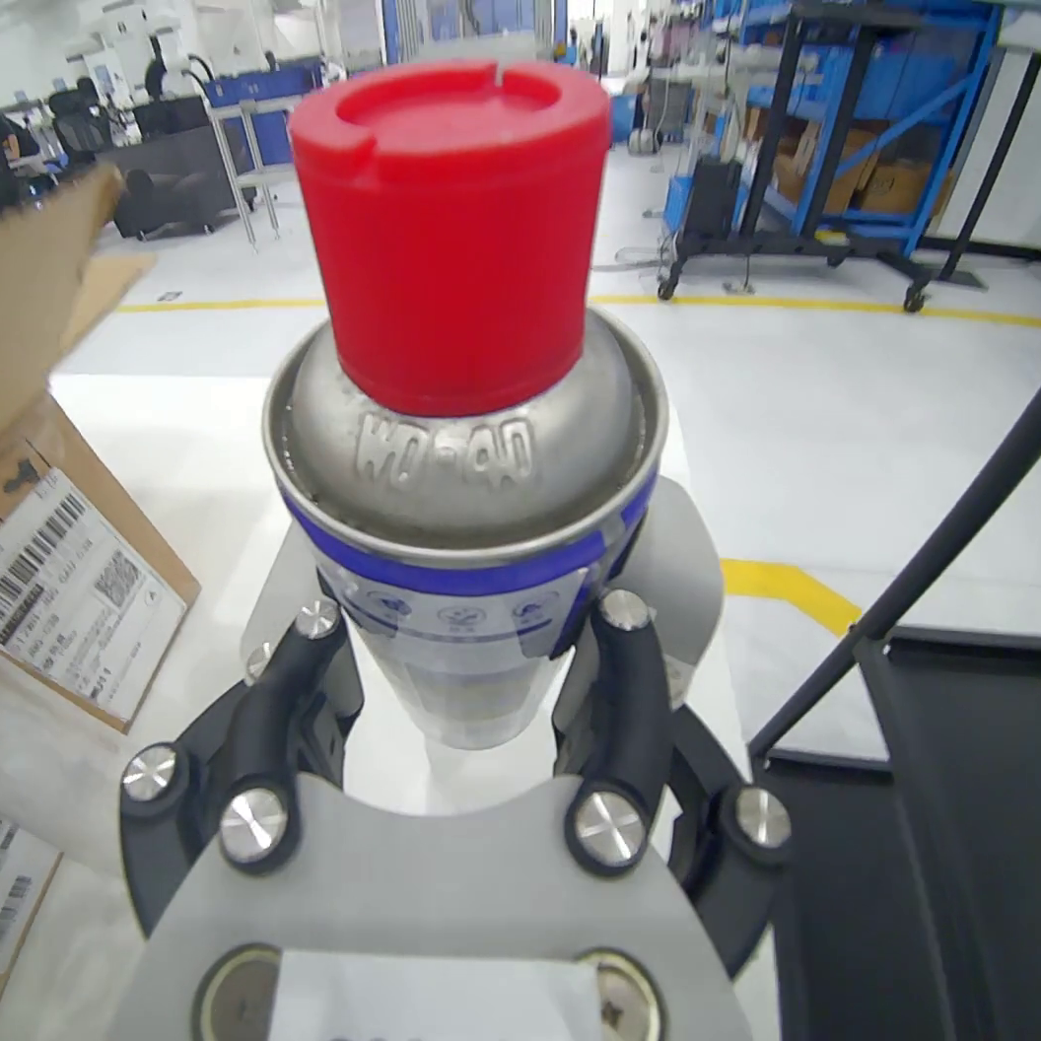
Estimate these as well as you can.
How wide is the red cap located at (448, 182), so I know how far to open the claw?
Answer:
around 3.1cm
